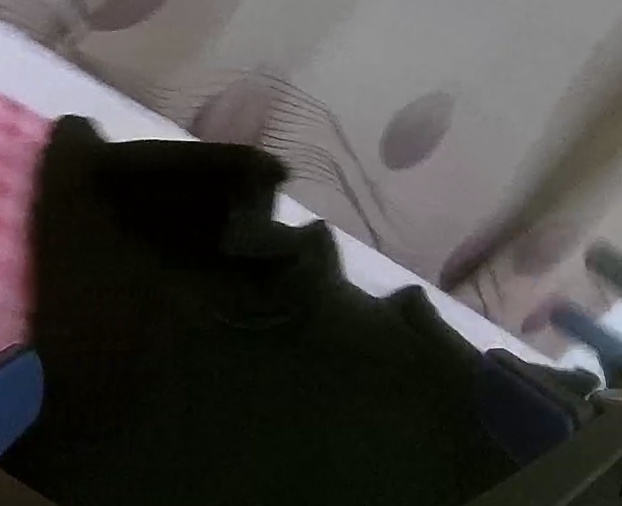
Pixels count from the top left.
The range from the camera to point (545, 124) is 56.1 centimetres.
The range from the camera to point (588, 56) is 52.9 centimetres.
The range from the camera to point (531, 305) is 63.4 centimetres.
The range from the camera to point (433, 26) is 48.1 centimetres.
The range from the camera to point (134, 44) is 42.8 centimetres.
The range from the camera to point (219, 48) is 44.7 centimetres.
